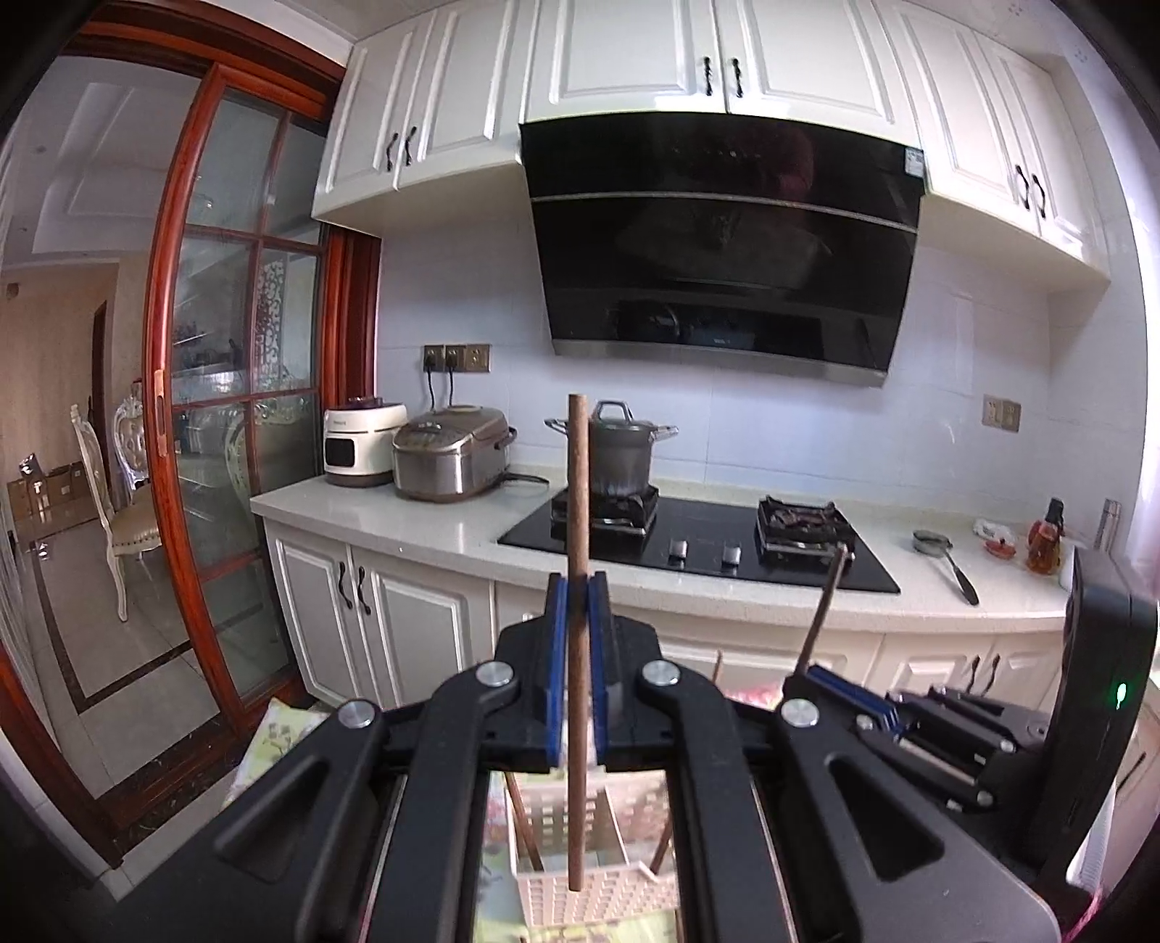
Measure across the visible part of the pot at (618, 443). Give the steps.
True span ≈ 17.4 cm
Edge pixels: (601, 495), (636, 420)
Span in pixels = sqrt((636 - 601)^2 + (495 - 420)^2) = 83 px
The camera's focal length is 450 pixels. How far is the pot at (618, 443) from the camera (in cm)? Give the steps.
Distance from the camera = focal length * true span / span in pixels = 450 * 17.4 / 83 = 94.3 cm
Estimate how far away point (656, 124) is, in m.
0.709
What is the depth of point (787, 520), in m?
0.879
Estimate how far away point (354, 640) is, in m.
1.014
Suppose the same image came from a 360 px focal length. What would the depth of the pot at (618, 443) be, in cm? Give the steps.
Distance from the camera = focal length * true span / span in pixels = 360 * 17.4 / 83 = 75.5 cm
